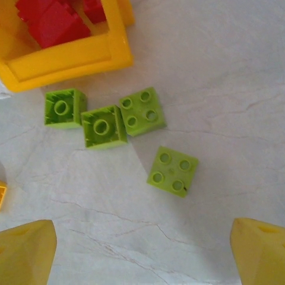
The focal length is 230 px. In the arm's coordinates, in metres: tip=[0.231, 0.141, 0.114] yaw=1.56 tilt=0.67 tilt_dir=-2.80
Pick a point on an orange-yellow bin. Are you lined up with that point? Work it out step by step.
Orange-yellow bin: pixel (70, 59)
Spot straight below the gripper: (175, 205)
Gap right in the image ≈ -0.075 m
Gap up in the image ≈ 0.119 m
Image right, in the arm's axes = (cos(yaw), sin(yaw)) = (cos(1.56), sin(1.56)) = (0.011, 1.000)
Image up, in the arm's axes = (-sin(yaw), cos(yaw)) = (-1.000, 0.011)
Move = gap right × image right + gap up × image up = -0.075 × (0.011, 1.000) + 0.119 × (-1.000, 0.011) = (-0.120, -0.074) m
New position = tip + move = (0.231, 0.141) + (-0.120, -0.074) = (0.111, 0.067) m
Distance to move = √((-0.120)² + (-0.074)²) = 0.141 m
Lined up (within 0.02 m)? 0.141 ≥ 0.02, so no
